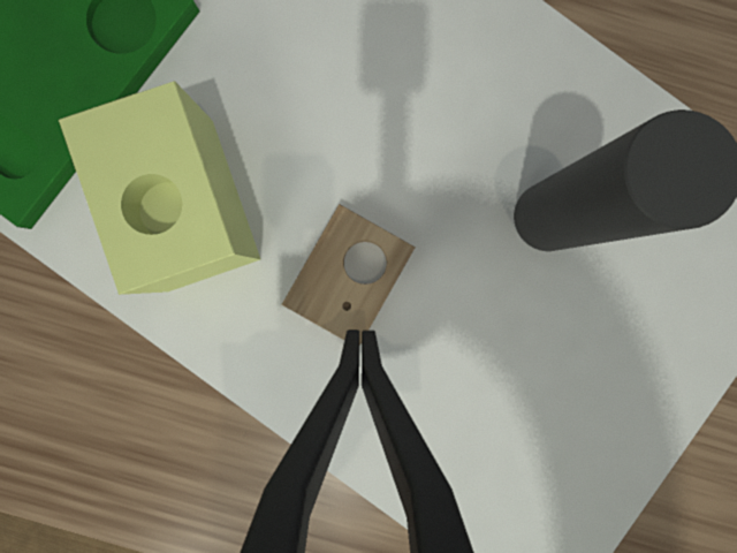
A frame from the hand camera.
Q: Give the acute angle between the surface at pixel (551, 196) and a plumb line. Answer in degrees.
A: 0
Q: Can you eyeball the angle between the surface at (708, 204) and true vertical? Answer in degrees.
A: 90
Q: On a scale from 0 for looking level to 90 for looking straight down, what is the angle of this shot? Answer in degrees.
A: 89
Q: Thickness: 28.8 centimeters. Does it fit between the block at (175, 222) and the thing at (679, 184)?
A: no
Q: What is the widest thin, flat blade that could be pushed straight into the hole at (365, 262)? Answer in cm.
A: 2.4
